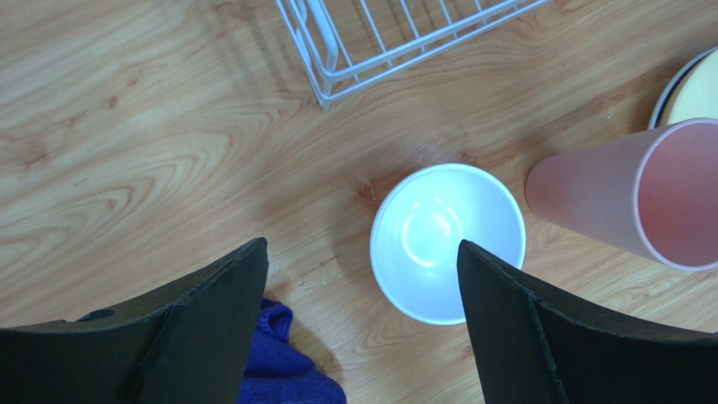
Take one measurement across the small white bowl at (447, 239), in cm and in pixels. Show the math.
Physical size: about 11.7 cm
Edge pixels: (386, 296), (503, 184)
Size in pixels = sqrt((503 - 386)^2 + (296 - 184)^2) = 162 px
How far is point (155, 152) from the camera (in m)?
0.282
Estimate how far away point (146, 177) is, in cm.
28.3
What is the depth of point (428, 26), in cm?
30.5
